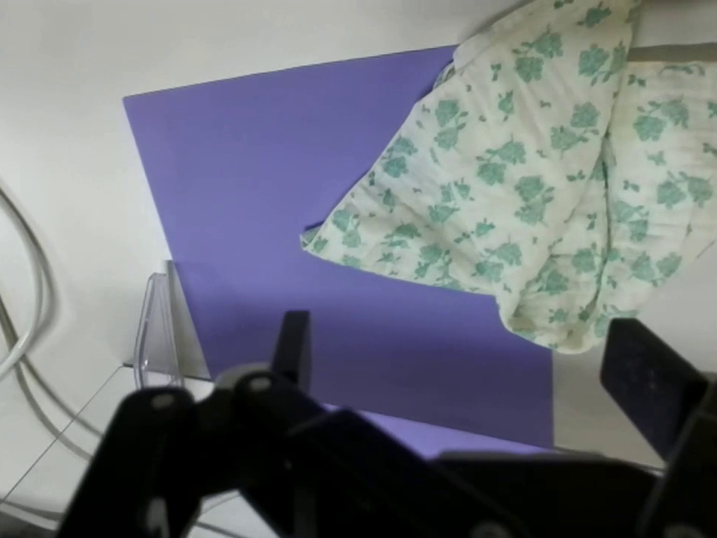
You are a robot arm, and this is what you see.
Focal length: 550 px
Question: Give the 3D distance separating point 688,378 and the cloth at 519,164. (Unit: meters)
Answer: 0.18 meters

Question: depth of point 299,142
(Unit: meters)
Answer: 0.34 meters

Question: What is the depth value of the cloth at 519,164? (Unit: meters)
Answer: 0.28 meters

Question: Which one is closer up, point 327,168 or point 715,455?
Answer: point 715,455

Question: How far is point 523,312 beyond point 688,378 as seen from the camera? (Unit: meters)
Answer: 0.18 meters

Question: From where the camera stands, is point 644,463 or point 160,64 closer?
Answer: point 160,64

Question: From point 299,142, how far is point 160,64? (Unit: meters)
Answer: 0.10 meters

